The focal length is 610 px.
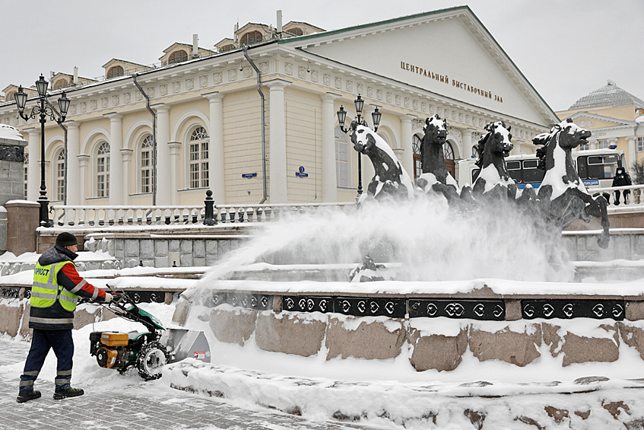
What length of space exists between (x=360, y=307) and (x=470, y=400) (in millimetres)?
1686

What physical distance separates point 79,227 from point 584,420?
15.7 m

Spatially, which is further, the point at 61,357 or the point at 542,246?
the point at 542,246

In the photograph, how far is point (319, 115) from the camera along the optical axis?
28.8 metres

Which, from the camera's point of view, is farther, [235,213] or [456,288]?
[235,213]

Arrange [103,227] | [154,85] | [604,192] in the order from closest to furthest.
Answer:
[103,227], [604,192], [154,85]

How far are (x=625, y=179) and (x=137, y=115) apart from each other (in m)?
23.3

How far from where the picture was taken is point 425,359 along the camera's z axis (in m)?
5.75

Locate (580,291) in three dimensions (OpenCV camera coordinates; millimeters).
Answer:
(2300, 683, 5438)

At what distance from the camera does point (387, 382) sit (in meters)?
5.39

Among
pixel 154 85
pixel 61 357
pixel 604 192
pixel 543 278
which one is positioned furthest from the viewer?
pixel 154 85

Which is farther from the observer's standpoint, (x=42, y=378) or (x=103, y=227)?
(x=103, y=227)

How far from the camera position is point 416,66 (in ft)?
112

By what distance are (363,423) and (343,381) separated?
48 cm

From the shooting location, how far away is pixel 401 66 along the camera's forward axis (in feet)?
108

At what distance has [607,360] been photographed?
533 centimetres

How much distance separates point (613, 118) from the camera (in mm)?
59938

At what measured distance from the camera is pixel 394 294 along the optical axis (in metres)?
5.99

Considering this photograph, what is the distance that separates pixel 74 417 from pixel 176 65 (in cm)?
2527

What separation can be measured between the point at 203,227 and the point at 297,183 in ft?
24.7

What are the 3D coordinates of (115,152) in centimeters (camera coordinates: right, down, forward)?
(-1105, -334, 3278)

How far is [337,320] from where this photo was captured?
6305 mm

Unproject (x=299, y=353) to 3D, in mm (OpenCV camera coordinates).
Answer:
(-234, 1468, 6480)
